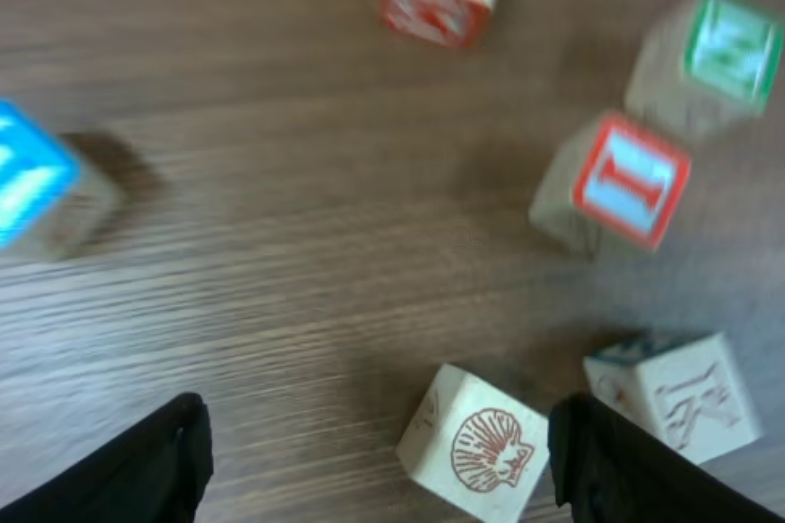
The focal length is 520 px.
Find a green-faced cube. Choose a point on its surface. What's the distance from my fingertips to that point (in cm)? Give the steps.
Where the fingertips would meet: pixel (384, 420), depth ≈ 9.5 cm
Green-faced cube: pixel (703, 74), depth ≈ 15.6 cm
Forward = object depth − fingertip depth = 15.6 − 9.5 = 6.1 cm
Right of the fingertips ≈ 9.6 cm
Down from the fingertips ≈ -8.3 cm
Distance = √(forward² + right² + down²) = √(6.1² + 9.6² + (-8.3)²) = 14.1 cm
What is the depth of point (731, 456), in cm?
17.4
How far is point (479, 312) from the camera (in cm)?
17.2
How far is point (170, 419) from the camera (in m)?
0.081
